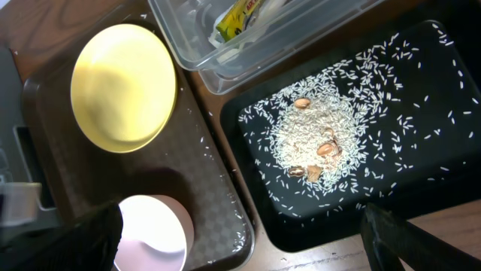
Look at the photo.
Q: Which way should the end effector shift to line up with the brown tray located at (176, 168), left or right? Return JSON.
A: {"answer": "left"}
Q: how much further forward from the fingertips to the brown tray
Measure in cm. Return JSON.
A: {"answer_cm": 22.3}
